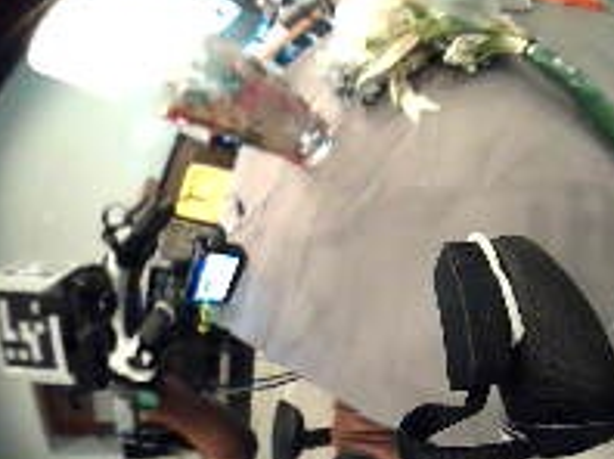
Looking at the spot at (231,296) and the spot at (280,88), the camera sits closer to the spot at (280,88).
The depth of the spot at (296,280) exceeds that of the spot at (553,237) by 23.0 centimetres.
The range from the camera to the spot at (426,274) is 19.6 centimetres.
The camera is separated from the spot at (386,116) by 33.1 centimetres.
